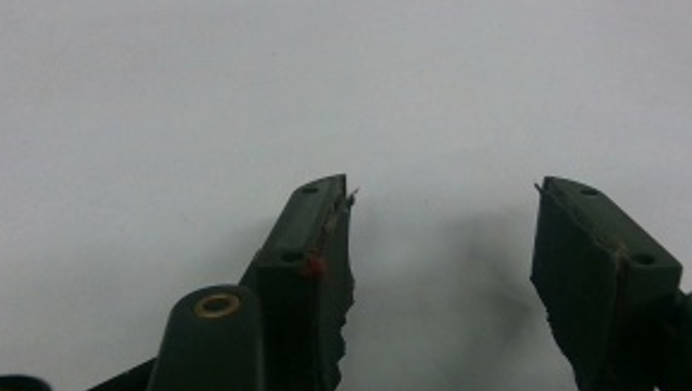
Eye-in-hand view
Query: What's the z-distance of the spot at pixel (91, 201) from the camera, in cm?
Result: Approximately 13.4 cm
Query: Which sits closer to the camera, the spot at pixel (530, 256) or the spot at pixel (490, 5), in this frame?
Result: The spot at pixel (530, 256)
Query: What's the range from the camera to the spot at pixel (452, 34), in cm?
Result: Approximately 15.7 cm
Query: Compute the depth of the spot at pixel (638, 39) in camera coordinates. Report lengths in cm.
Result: Approximately 15.1 cm
